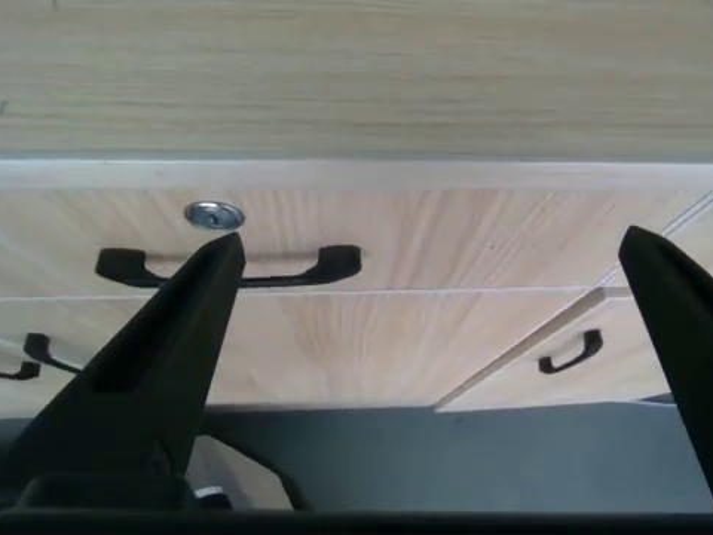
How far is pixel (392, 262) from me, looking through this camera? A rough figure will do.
Roughly 24 centimetres.
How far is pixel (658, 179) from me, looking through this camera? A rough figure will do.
Roughly 18 centimetres.
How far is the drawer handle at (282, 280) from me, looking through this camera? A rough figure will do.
Roughly 24 centimetres.
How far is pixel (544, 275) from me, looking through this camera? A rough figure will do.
Roughly 27 centimetres.
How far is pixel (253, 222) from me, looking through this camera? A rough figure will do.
Roughly 20 centimetres.
